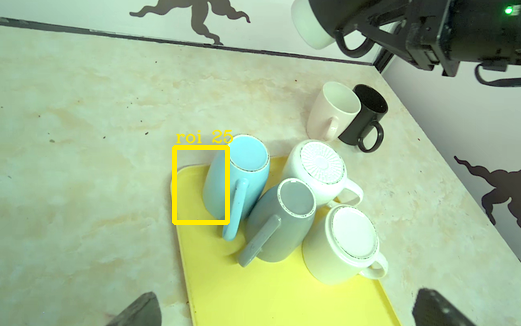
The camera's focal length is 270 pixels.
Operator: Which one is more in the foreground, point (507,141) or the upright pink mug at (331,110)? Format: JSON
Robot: {"result": "upright pink mug at (331,110)"}
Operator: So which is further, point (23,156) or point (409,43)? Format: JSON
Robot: {"result": "point (23,156)"}
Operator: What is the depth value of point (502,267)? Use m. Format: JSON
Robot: {"result_m": 0.512}
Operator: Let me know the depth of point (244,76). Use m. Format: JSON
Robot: {"result_m": 0.602}
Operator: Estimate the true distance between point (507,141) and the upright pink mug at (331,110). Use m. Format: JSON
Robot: {"result_m": 0.490}
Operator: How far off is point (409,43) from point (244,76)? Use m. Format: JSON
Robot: {"result_m": 0.424}
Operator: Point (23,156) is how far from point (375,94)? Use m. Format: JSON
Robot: {"result_m": 0.590}
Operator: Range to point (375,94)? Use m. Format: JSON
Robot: {"result_m": 0.555}
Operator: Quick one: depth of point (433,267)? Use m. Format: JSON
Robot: {"result_m": 0.462}
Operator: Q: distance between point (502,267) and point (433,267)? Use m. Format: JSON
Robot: {"result_m": 0.192}
